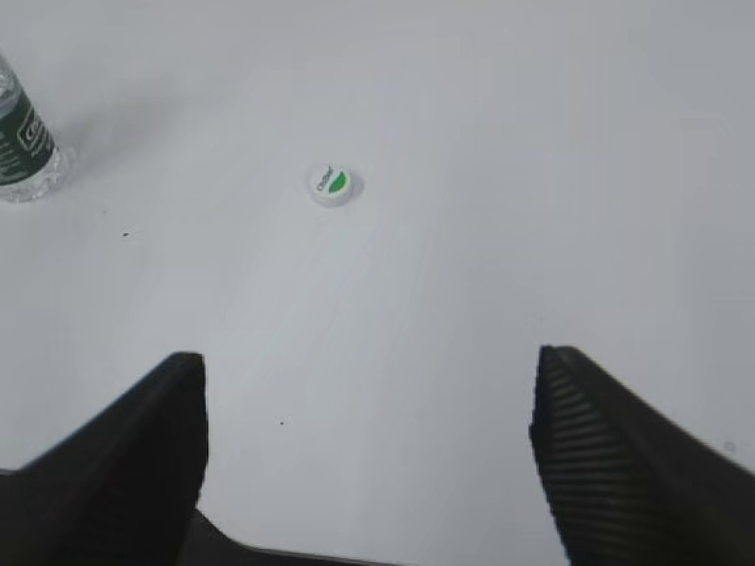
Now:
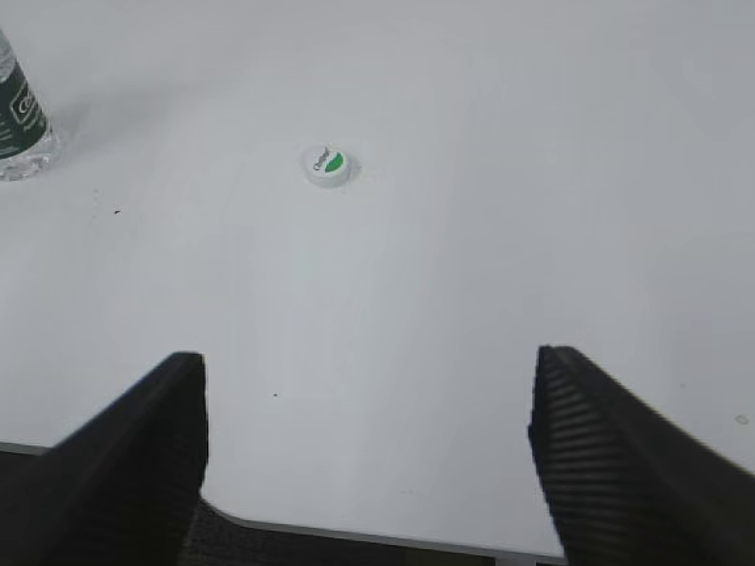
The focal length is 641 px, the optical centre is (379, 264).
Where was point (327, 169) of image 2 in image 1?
[330, 189]
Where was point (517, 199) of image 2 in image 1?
[517, 217]
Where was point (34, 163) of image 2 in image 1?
[43, 183]
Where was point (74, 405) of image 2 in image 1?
hidden
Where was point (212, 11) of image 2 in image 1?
[215, 16]
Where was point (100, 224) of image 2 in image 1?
[109, 246]
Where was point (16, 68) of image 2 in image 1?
[22, 97]
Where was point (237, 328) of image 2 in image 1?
[244, 352]
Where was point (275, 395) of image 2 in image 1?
[281, 420]
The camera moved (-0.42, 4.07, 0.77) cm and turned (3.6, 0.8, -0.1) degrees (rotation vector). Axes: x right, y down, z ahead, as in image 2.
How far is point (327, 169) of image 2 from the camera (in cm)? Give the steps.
Match in image 1: (330, 189)
Lens distortion: small
Corrected for the turn = (330, 189) rotated by (-3.6, -0.8, 0.1) degrees = (321, 229)
Parallax in y = 229 − 169 = 60 px
Pixels from centre = 229 − 264 = -35 px
Depth = (focal length × move down − pixels from centre × move ahead) ÷ parallax = (641 × 4.07 − (-35) × 0.77) ÷ 60 = (2608.87 − (-26.95)) ÷ 60 = 2635.82 ÷ 60 = 43.9 cm
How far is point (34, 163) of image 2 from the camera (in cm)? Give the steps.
Match in image 1: (43, 183)
Lens distortion: small
Corrected for the turn = (43, 183) rotated by (-3.6, -0.8, 0.1) degrees = (34, 223)
Parallax in y = 223 − 163 = 60 px
Pixels from centre = 223 − 264 = -41 px
Depth = (focal length × move down − pixels from centre × move ahead) ÷ parallax = (641 × 4.07 − (-41) × 0.77) ÷ 60 = (2608.87 − (-31.57)) ÷ 60 = 2640.44 ÷ 60 = 44.0 cm
